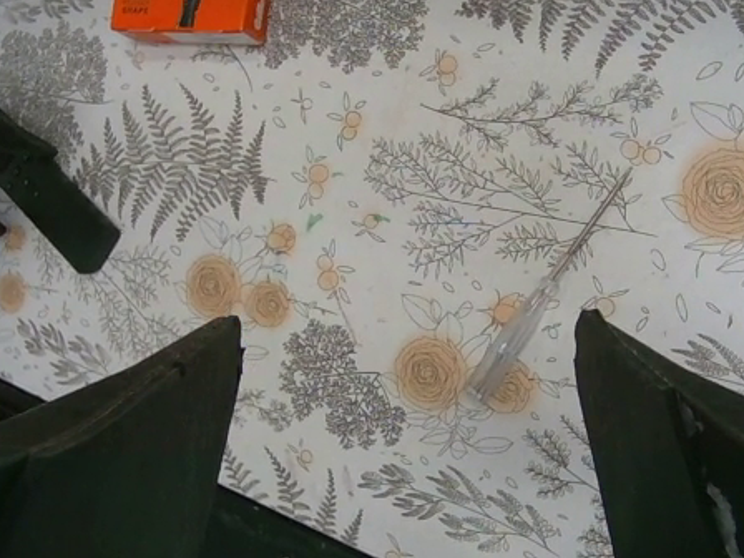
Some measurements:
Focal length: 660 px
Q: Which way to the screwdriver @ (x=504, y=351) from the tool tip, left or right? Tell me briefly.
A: The screwdriver @ (x=504, y=351) is positioned to the gripper's right.
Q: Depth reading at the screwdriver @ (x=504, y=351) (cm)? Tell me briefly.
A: The camera sees the screwdriver @ (x=504, y=351) at a depth of 33.3 cm.
